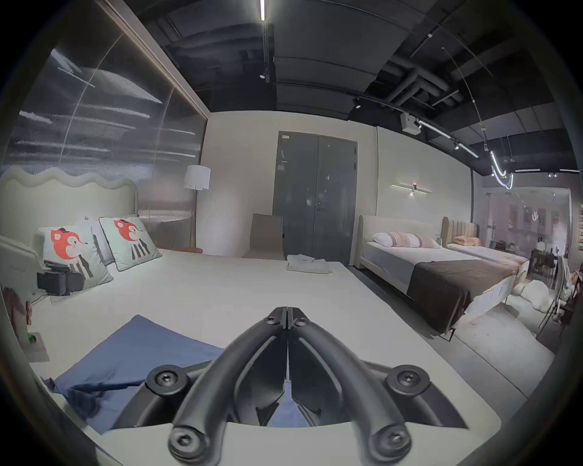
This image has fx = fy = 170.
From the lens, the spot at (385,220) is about 281.2 centimeters away.
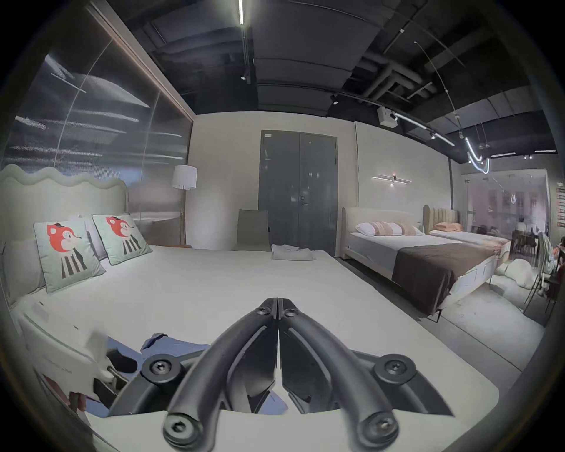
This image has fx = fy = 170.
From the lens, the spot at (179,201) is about 252.5 centimeters away.
